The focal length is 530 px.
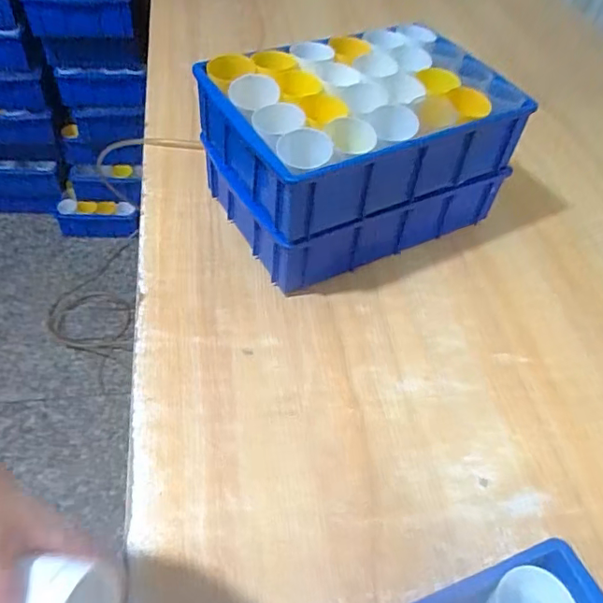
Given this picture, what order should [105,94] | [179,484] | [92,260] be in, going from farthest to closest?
[92,260] > [105,94] > [179,484]

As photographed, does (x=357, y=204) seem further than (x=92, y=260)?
No

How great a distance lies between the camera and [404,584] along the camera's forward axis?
0.51m

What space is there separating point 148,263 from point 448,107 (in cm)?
45.1

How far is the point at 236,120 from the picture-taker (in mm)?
627

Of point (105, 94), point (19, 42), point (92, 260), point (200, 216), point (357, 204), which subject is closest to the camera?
point (357, 204)

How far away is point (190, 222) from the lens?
0.81 meters

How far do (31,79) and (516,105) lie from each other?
51.45 inches

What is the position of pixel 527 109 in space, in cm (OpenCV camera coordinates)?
(29.6, -25.1, 69.1)

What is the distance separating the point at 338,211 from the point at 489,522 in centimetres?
38.6

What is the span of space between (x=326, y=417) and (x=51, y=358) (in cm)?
112.2

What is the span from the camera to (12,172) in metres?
1.64

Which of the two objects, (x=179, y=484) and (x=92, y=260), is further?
(x=92, y=260)

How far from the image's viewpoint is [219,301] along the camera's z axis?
28.36 inches

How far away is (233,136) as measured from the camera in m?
0.66

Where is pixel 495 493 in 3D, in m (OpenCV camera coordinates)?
(0.214, 0.210, 0.578)

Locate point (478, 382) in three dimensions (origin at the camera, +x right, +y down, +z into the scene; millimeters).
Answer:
(224, 103, 670)

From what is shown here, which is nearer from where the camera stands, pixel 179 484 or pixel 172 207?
pixel 179 484

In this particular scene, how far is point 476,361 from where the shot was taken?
0.69 meters

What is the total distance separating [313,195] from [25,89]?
48.29 inches

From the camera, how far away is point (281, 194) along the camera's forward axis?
0.61m

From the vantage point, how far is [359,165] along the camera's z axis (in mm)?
596

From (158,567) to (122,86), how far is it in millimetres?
1352
